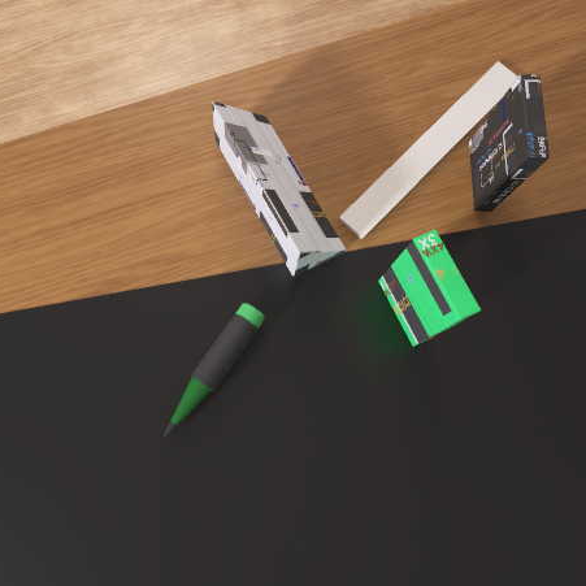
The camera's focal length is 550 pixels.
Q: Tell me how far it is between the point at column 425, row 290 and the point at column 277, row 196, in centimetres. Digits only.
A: 11.5
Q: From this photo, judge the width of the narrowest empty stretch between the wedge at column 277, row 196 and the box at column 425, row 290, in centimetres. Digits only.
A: 3.2
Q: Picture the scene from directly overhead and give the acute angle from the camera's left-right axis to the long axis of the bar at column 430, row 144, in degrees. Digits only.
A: 47
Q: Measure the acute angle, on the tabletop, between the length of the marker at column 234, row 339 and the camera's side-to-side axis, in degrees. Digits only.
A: 56
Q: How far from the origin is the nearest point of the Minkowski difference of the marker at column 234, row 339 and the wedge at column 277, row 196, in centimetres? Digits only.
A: 3.9
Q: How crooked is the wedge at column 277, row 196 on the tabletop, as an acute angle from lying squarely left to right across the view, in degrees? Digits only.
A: 61
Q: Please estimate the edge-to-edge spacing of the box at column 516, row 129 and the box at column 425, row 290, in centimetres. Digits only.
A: 8.0
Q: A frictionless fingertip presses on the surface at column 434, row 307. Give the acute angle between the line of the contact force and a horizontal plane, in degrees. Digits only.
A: 0
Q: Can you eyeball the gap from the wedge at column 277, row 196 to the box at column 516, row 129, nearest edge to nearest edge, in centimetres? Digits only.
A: 10.2
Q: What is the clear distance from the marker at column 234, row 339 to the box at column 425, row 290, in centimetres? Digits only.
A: 8.8
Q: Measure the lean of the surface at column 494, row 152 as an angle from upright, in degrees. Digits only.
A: 0
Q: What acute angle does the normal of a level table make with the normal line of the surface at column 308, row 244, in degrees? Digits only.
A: 48
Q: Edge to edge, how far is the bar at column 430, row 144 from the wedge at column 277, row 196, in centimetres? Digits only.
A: 0.8
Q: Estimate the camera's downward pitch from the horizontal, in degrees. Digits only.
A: 73
